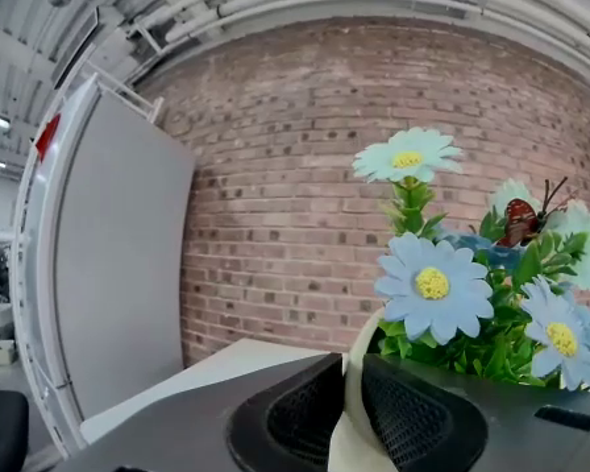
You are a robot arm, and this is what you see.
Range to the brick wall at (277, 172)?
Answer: 0.807 meters
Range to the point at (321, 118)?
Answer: 0.780 meters
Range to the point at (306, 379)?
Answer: 0.069 meters
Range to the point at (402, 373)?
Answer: 0.064 meters
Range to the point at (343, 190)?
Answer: 0.705 meters
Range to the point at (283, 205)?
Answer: 0.775 meters
